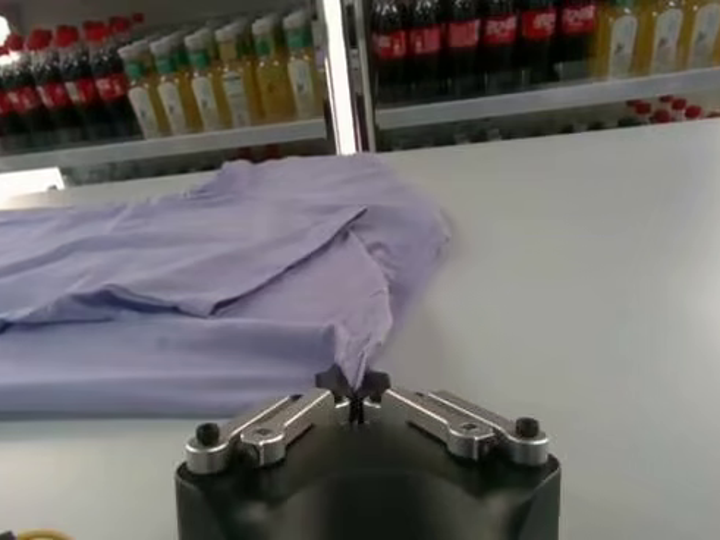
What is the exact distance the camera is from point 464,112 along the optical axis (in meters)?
1.000

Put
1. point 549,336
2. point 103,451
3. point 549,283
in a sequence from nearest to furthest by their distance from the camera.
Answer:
point 103,451 < point 549,336 < point 549,283

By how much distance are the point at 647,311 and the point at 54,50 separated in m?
1.243

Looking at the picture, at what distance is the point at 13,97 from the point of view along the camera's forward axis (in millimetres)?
1062

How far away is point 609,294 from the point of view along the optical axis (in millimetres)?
275

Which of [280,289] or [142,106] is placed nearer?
[280,289]

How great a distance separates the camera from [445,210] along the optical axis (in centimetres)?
39.2

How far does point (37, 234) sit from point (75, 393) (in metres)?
0.276

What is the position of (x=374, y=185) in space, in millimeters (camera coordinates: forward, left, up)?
(448, -13, 77)

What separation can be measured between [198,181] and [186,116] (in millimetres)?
614

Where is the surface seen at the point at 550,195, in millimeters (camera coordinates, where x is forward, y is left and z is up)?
(392, -151, 59)

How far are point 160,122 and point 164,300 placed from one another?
35.45 inches

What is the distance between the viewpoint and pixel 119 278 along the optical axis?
0.344 m

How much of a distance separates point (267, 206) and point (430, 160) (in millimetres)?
171

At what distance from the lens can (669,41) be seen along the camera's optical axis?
3.047 feet

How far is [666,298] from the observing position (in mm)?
265

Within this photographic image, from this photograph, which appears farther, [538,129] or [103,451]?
[538,129]

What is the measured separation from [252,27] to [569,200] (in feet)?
2.827

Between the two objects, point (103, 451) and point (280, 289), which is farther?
point (280, 289)

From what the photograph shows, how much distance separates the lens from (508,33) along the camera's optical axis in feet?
3.085

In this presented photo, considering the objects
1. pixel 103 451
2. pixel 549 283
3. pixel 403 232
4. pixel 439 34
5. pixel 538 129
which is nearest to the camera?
pixel 103 451

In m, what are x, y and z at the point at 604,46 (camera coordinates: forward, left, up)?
(0.949, -0.467, 0.427)

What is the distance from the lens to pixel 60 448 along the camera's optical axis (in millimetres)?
221
